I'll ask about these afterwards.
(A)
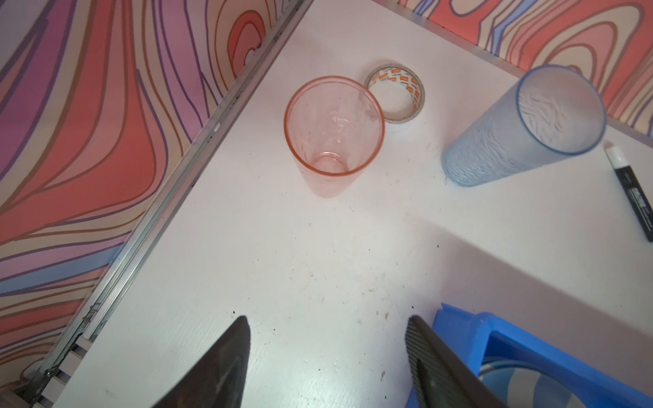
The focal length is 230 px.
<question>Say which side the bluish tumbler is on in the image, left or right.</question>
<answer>Right.</answer>
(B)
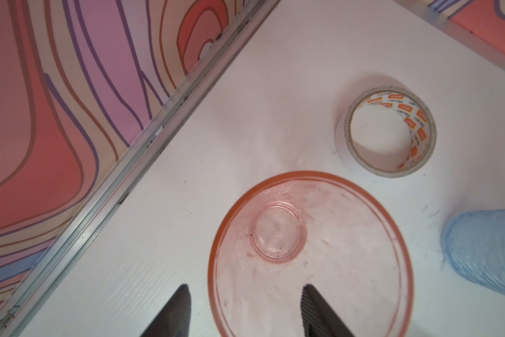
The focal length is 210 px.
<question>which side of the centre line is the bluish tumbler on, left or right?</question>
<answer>Right.</answer>
